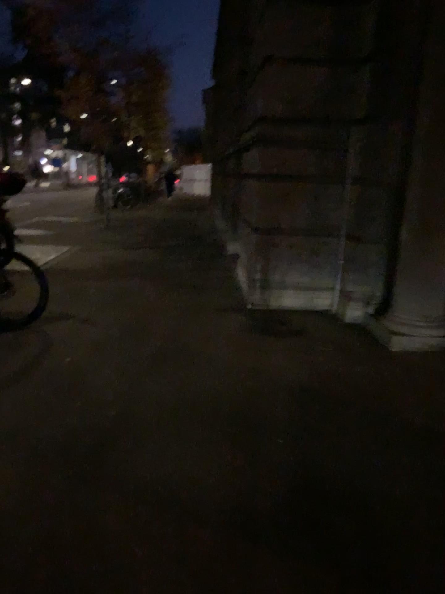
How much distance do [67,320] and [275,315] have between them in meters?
1.88

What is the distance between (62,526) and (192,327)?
246 centimetres

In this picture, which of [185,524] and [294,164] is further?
[294,164]

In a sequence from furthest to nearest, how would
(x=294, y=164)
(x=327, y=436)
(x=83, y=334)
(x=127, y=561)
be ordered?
(x=294, y=164)
(x=83, y=334)
(x=327, y=436)
(x=127, y=561)

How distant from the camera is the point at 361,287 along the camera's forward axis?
15.1 feet

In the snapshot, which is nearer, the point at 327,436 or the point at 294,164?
the point at 327,436

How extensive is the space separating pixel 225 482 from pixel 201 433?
42 centimetres

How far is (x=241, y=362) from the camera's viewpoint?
3547 millimetres

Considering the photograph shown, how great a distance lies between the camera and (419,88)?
3.73m

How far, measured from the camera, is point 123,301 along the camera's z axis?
4859mm

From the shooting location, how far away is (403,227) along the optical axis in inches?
156

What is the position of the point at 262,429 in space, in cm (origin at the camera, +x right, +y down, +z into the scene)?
(21, 73, 263)

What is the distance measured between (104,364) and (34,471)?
47.7 inches

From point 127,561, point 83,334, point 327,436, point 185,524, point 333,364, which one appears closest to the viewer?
point 127,561

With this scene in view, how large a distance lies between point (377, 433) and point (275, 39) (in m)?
3.58

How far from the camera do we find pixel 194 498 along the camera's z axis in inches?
80.7

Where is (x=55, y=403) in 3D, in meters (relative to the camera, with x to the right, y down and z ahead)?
(-0.93, 0.64, 2.79)

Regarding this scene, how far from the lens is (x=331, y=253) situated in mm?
4848

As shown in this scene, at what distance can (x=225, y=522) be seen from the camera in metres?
1.93

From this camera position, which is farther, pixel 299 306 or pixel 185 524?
pixel 299 306

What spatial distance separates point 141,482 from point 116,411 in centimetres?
68

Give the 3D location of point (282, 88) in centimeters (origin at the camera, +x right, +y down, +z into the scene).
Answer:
(56, -187, 459)

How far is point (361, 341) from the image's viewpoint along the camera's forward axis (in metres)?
4.07
